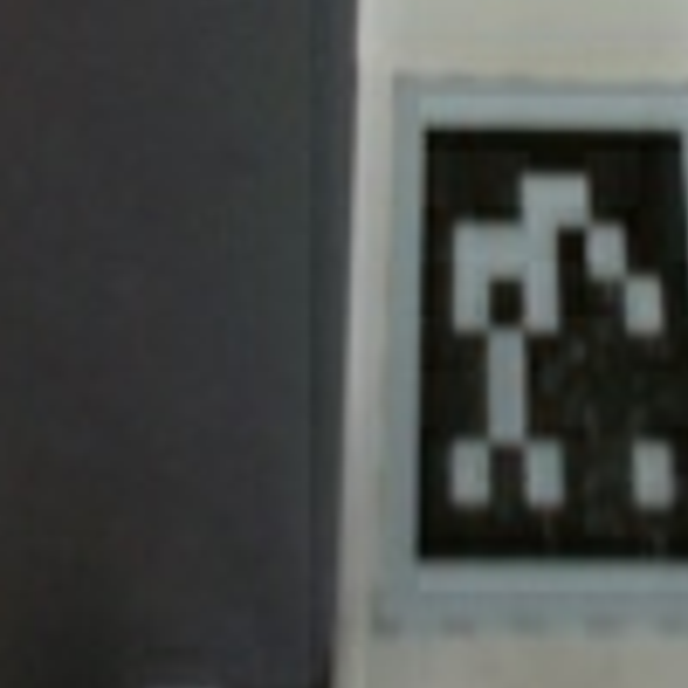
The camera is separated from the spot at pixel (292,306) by 26.2 centimetres.
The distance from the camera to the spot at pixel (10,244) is 26.3 centimetres.
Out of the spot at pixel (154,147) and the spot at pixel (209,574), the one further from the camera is the spot at pixel (209,574).
